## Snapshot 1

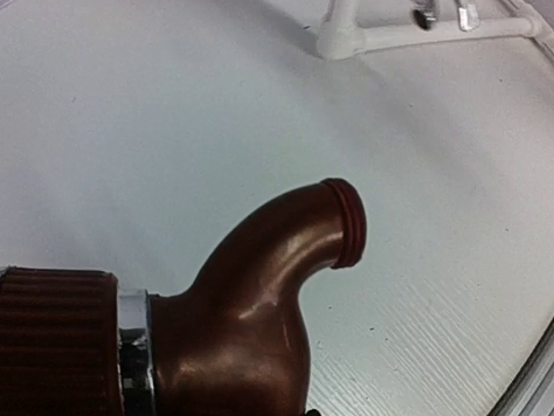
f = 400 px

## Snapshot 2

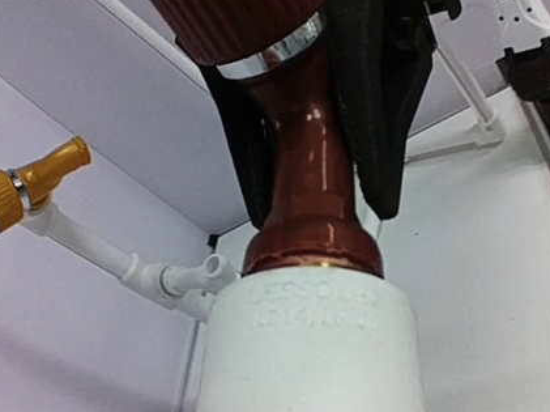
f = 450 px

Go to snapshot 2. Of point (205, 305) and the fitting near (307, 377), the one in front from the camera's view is the fitting near (307, 377).
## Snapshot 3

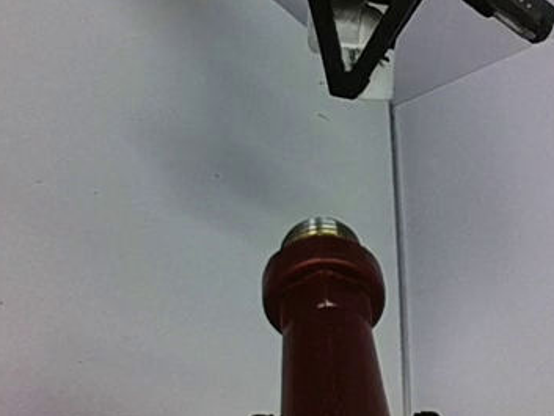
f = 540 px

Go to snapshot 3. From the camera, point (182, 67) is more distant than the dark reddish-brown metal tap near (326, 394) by 52.2 cm.
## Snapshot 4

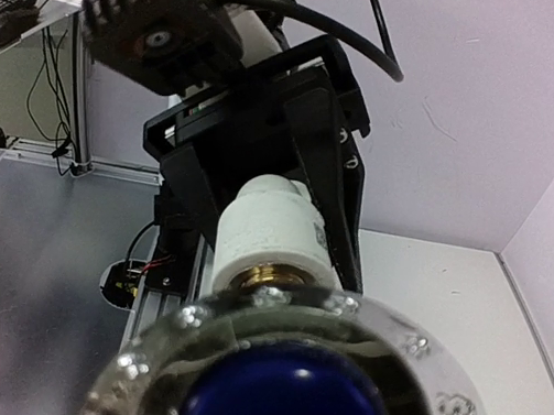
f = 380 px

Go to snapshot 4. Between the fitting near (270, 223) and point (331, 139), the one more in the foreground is the fitting near (270, 223).
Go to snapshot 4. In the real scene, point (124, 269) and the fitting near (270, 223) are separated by 54.0 cm, point to point.
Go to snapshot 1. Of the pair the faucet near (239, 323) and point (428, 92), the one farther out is point (428, 92).
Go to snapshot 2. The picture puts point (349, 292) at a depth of 6.2 cm.
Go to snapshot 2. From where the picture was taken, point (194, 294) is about 43.1 cm away.
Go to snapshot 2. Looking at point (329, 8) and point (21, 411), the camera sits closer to point (329, 8).
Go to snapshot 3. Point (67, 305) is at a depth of 42.9 cm.
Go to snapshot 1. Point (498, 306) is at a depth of 30.8 cm.
